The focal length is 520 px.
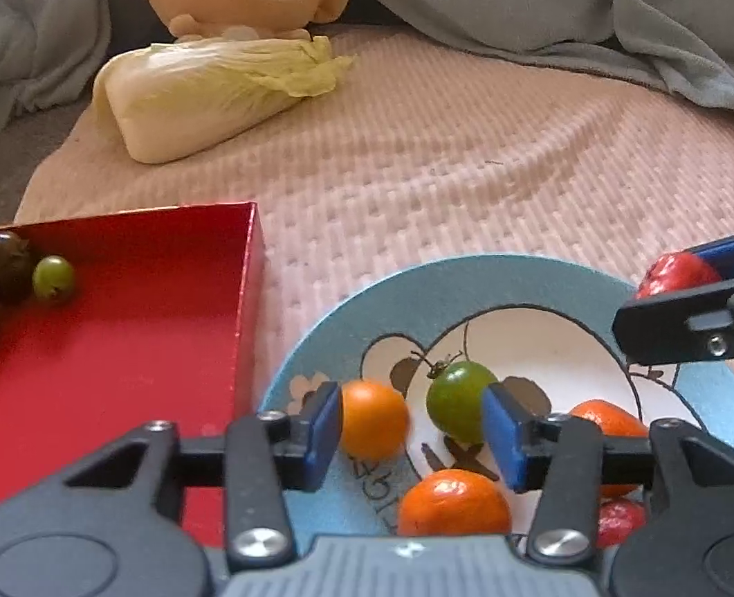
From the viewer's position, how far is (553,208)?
11.84 inches

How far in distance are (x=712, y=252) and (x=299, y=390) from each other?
15.6 cm

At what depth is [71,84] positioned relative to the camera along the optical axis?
0.425 meters

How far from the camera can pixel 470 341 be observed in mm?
235

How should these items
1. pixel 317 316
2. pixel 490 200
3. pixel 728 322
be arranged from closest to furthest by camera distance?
1. pixel 728 322
2. pixel 317 316
3. pixel 490 200

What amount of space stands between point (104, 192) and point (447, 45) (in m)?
0.354

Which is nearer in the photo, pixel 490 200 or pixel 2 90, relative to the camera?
pixel 490 200

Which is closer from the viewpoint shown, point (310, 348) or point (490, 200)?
point (310, 348)

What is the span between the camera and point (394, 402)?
187 millimetres

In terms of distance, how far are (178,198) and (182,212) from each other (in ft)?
0.186

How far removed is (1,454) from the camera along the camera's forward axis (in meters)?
0.193

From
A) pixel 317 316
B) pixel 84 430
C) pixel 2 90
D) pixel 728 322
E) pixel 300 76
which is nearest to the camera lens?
pixel 728 322

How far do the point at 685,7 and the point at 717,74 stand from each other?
10.3 centimetres

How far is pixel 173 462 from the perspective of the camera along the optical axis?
89 mm

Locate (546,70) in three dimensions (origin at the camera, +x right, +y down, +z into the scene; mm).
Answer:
(167, -215, 431)

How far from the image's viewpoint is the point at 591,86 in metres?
0.401

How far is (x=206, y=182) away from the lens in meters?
0.311

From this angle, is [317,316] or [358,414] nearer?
[358,414]

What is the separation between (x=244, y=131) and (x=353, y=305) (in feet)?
0.689

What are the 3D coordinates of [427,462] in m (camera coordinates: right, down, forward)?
(0.023, 0.066, 0.199)

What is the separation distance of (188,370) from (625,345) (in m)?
0.183

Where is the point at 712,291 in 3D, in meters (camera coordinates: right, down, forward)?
(0.079, -0.001, 0.099)

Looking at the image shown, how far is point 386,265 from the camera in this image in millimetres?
272
